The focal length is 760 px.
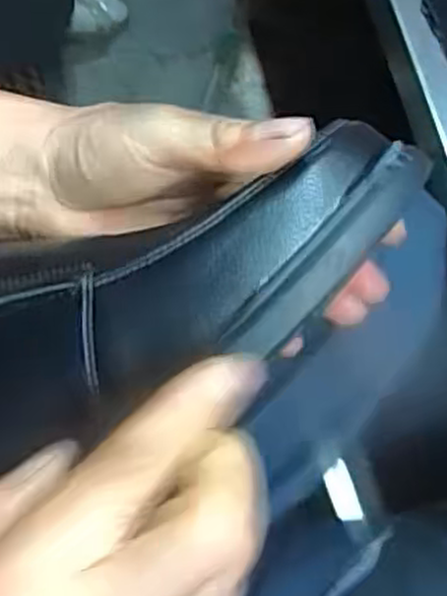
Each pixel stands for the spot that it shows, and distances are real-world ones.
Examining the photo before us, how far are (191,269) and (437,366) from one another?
33.4cm

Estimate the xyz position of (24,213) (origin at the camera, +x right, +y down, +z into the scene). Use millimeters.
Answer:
(-80, -36, 313)

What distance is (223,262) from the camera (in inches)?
10.18

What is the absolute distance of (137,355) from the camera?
0.267 metres

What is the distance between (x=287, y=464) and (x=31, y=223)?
0.663 feet

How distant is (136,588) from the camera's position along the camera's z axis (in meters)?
0.219

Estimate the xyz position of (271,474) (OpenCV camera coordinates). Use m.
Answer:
(0.027, 0.093, 0.424)

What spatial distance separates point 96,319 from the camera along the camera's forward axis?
26.8 centimetres

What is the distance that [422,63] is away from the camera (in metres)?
0.520

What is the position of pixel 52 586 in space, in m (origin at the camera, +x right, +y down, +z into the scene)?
(-0.044, 0.075, 0.218)

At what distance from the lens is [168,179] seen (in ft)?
0.948

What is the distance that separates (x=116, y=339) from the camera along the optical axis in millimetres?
268

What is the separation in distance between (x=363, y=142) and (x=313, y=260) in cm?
5.4

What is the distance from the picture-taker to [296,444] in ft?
1.416

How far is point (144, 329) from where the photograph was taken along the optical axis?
0.871 feet
